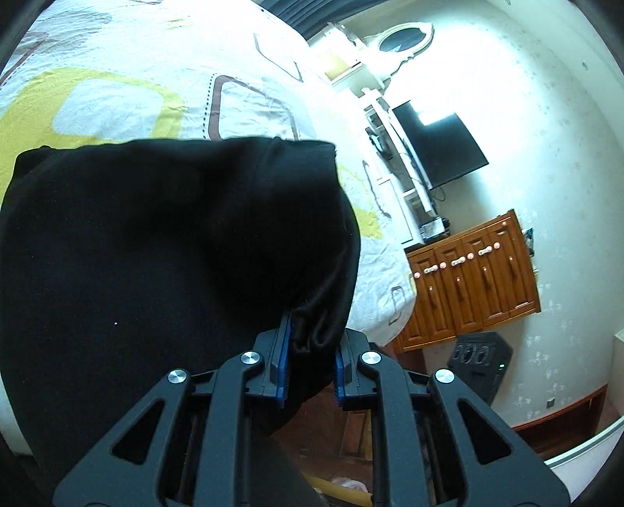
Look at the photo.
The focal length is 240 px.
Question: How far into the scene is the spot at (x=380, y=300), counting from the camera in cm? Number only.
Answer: 47.7

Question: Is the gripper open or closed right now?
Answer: The gripper is nearly closed, with dark fabric between its fingers.

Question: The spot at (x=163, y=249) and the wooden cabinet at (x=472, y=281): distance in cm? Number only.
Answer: 157.1

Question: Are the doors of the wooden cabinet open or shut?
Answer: Shut

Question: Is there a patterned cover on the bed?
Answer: Yes, the bed has a light cover with a pattern on it.

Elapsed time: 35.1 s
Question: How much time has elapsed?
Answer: The elapsed time is 35.1 s.

